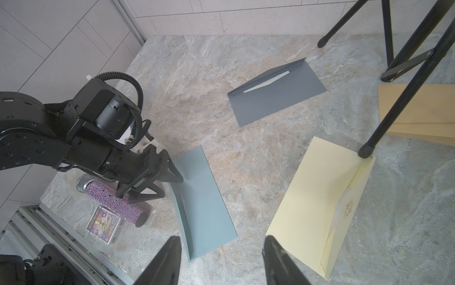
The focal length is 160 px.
[request] If you tore the picture into two strips with a vertical tear separating the teal envelope at x=202, y=197 from the cream envelope at x=317, y=197, which strip would the teal envelope at x=202, y=197 be on, the left or right strip?
[reply] Left.
[request] If this photo were printed on thin paper and viewed through the back against a light, would the teal envelope at x=202, y=197 appear to the left or right of the cream envelope at x=317, y=197?
[reply] Right.
